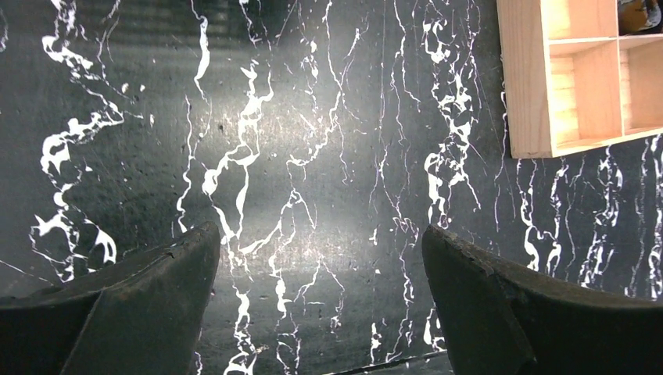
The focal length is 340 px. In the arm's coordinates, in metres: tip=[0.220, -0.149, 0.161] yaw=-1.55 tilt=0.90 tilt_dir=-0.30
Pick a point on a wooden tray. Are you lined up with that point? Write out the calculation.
Wooden tray: pixel (583, 76)
Spot straight below the gripper: (257, 205)
Error right in the picture ≈ 0.380 m
Error up in the picture ≈ 0.145 m
Picture right, in the arm's axes = (cos(yaw), sin(yaw)) = (cos(-1.55), sin(-1.55)) = (0.021, -1.000)
Picture up, in the arm's axes = (-sin(yaw), cos(yaw)) = (1.000, 0.021)
Move = error right × picture right + error up × picture up = 0.380 × (0.021, -1.000) + 0.145 × (1.000, 0.021) = (0.153, -0.377) m
Target = tip + move = (0.220, -0.149) + (0.153, -0.377) = (0.373, -0.526) m
Distance to move = √(0.153² + (-0.377)²) = 0.407 m
Lined up (within 0.02 m)? 0.407 ≥ 0.02, so no
